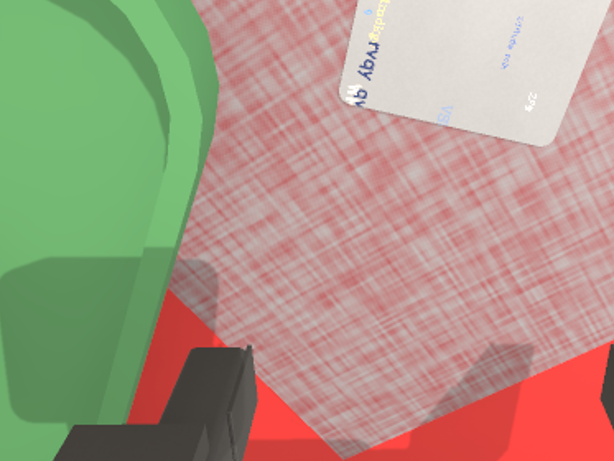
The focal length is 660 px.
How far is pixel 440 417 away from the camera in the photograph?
213mm

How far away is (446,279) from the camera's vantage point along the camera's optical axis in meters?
0.182

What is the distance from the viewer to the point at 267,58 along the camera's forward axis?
152 millimetres

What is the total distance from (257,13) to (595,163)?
0.089 meters

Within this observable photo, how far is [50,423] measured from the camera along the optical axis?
21.7 centimetres

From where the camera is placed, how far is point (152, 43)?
0.133 meters

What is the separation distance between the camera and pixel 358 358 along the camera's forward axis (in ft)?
0.653

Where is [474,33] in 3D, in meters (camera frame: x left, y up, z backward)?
(-0.037, 0.044, -0.145)

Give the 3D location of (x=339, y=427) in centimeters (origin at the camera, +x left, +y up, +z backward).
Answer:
(-1.1, -6.5, -21.6)

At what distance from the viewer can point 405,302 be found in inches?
7.35

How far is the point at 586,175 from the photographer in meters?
0.161

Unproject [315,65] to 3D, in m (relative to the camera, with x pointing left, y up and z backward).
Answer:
(-0.002, 0.038, -0.152)

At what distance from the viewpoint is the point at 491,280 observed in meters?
0.181
